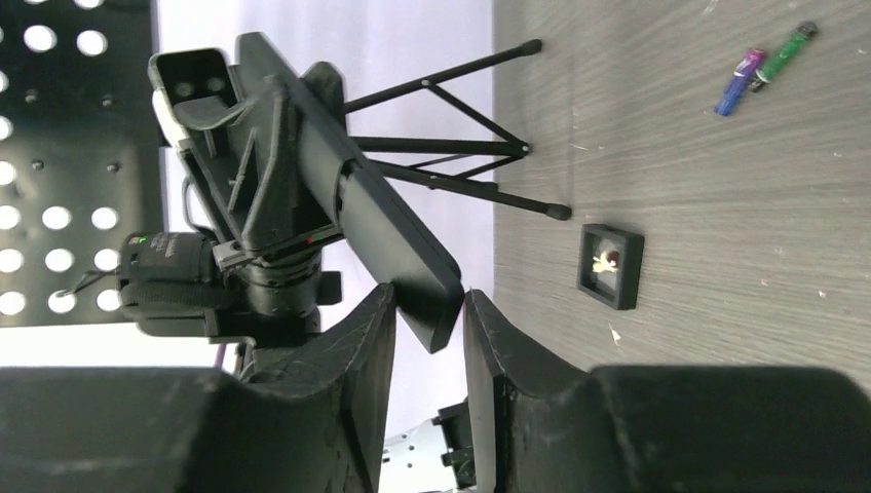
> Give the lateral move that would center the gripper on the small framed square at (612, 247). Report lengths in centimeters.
16.6 right
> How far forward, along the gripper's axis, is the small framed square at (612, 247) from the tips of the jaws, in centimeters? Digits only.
18.3
